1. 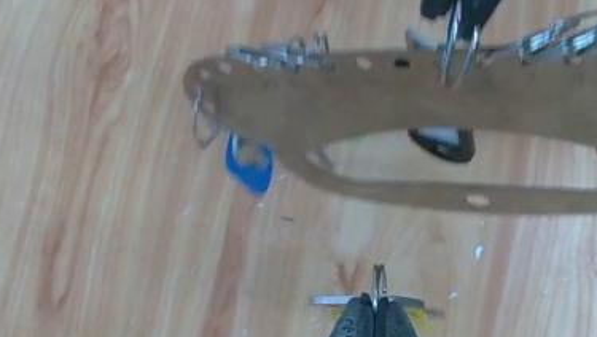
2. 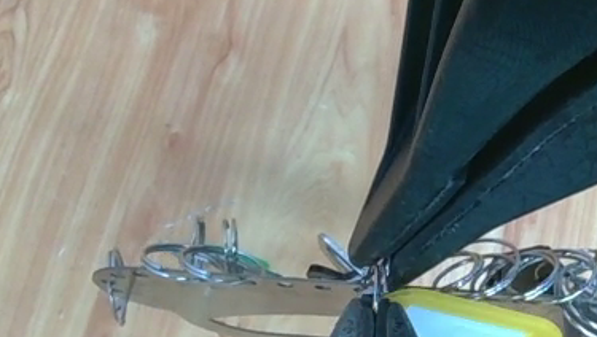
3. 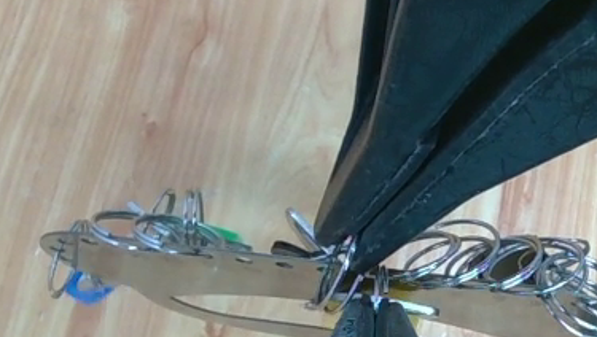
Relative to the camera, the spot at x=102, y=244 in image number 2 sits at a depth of 37.3 centimeters.
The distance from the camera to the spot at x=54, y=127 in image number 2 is 38.8 centimeters.
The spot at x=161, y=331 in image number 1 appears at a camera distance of 37.0 centimeters.
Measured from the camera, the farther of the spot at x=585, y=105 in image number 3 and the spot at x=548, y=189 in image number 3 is the spot at x=548, y=189 in image number 3.
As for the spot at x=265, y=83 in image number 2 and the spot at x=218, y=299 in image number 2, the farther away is the spot at x=265, y=83 in image number 2.
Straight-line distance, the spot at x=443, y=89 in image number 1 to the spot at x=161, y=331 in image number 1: 25.5 centimeters.
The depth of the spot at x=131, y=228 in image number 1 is 39.0 centimeters.
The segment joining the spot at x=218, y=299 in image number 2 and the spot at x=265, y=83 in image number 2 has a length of 23.0 centimeters.
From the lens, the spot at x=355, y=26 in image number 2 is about 41.4 centimeters away.
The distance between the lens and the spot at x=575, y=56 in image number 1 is 14.9 centimeters.
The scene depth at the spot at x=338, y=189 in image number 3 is 14.0 centimeters.
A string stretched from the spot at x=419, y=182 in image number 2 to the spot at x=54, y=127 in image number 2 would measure 30.0 centimeters.
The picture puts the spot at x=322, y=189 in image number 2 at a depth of 38.7 centimeters.
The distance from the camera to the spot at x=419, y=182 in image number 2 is 13.0 centimeters.
